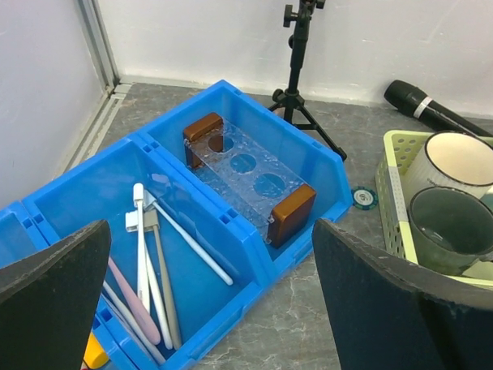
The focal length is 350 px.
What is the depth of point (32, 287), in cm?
8.4
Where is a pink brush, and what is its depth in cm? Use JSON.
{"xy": [142, 316], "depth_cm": 39.0}
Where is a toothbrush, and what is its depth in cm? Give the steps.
Position in the image: (142, 273)
Endpoints: (138, 183), (144, 306)
Size in pixels = √((144 - 138)² + (306 - 183)²) = 123 px
Physical size ≈ 15.9 cm
Depth = focal length × physical size / size in pixels = 350 × 15.9 / 123 = 45.2 cm
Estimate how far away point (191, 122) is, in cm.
48.7
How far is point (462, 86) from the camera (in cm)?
59.2
